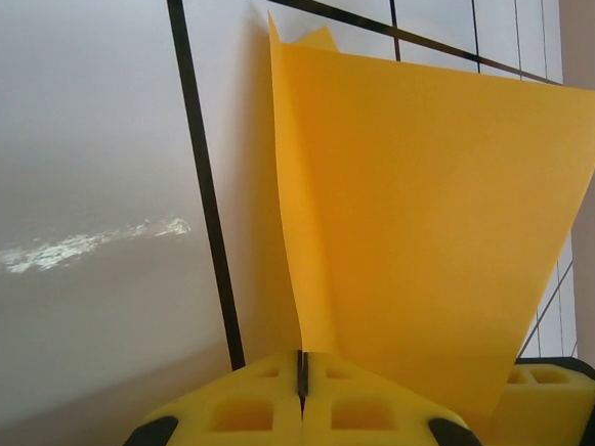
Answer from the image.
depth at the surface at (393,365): 11.5 centimetres
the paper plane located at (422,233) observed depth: 10.4 centimetres
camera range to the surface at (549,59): 38.9 centimetres
